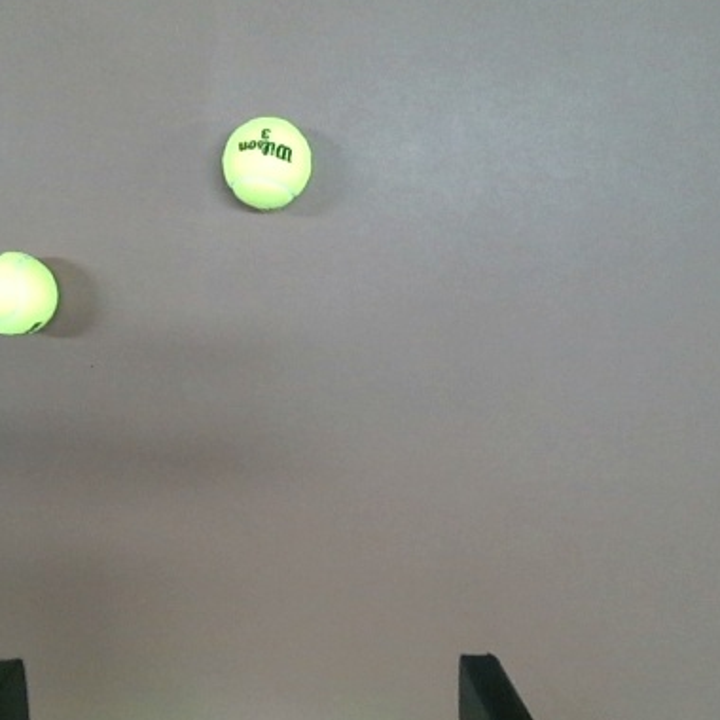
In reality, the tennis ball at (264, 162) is 0.066 m wide.
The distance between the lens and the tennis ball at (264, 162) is 0.543 m.
